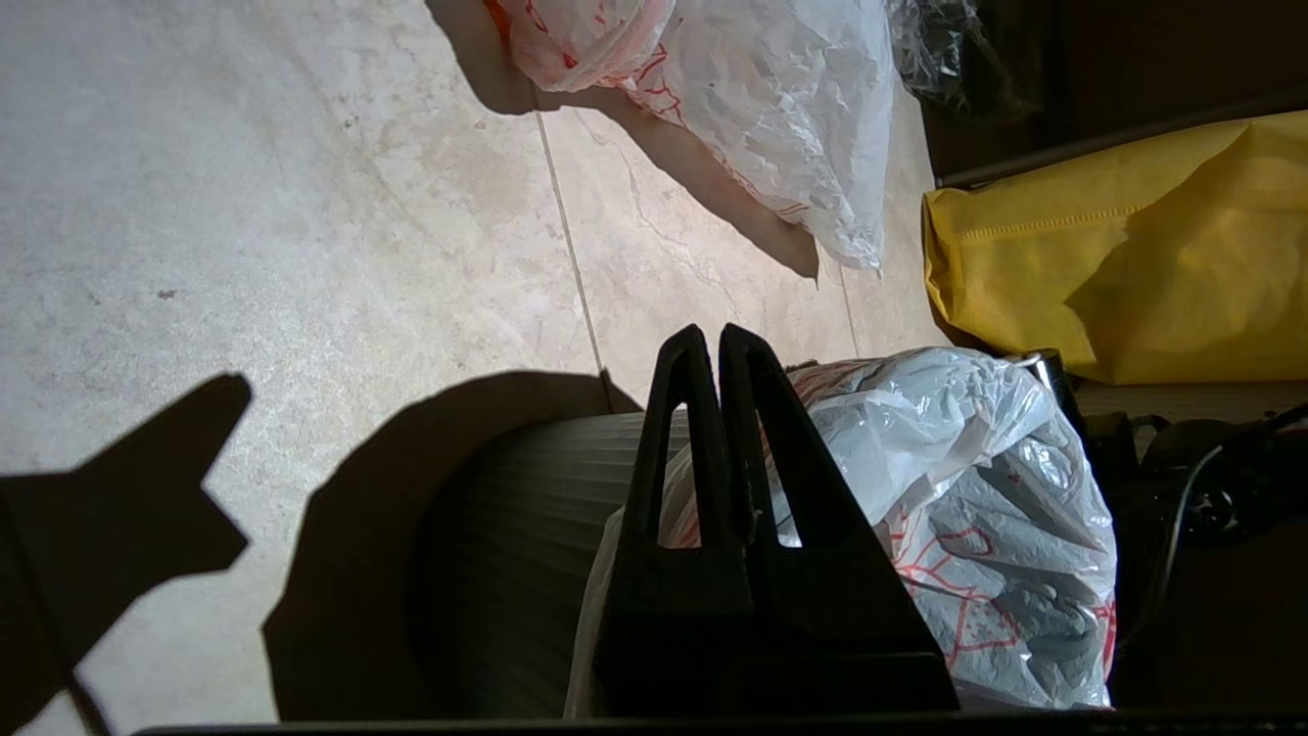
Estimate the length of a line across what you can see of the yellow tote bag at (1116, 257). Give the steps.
True size ≈ 22.0 cm
Opposite edges: (1115, 148), (1119, 382)
Size in pixels = √((1119 - 1115)² + (382 - 148)²) = 234 px
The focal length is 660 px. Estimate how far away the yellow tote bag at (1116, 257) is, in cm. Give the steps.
Distance from the camera = focal length · true size / size in pixels = 660 · 22.0 / 234 = 62.1 cm
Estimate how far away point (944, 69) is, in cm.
65.9
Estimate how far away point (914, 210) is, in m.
0.685
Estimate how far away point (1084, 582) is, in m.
0.267
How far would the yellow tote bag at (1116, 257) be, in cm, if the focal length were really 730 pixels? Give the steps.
Distance from the camera = focal length · true size / size in pixels = 730 · 22.0 / 234 = 68.6 cm
